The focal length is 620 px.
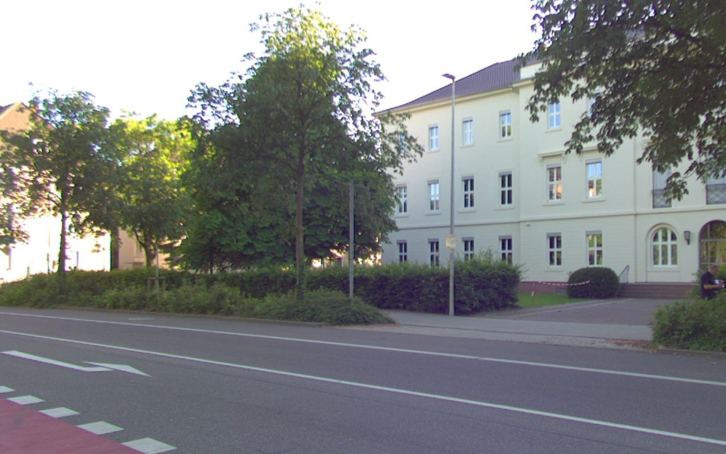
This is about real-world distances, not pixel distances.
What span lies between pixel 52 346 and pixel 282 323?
23.5 feet

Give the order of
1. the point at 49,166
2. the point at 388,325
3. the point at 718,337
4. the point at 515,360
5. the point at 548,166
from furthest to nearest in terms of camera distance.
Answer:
the point at 548,166
the point at 49,166
the point at 388,325
the point at 718,337
the point at 515,360

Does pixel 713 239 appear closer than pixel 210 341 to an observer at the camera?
No

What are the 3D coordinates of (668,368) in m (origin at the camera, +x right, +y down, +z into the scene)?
(4.82, 2.16, 9.30)

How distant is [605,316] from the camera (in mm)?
21325

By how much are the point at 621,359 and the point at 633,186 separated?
82.4 ft

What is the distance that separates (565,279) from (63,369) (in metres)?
30.6

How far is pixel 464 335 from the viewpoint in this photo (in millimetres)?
15888

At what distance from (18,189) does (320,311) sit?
69.0ft

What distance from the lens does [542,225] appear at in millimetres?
37173

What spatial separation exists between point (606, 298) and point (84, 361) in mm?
24708

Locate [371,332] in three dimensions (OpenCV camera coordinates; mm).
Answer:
(262, 2792, 16987)

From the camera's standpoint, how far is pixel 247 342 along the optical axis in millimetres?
14081

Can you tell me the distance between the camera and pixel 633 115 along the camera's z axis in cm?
1207

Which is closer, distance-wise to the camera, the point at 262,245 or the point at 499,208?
the point at 262,245

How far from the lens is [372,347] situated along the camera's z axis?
42.1ft

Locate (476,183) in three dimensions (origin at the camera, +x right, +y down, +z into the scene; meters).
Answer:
(7.67, -2.83, 41.48)

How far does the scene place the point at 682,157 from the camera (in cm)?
1209

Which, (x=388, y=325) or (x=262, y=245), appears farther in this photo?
(x=262, y=245)

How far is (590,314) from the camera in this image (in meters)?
22.4

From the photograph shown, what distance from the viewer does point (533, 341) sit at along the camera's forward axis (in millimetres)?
13972

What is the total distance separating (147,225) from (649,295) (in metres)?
23.3

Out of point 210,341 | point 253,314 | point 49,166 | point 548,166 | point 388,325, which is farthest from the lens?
point 548,166
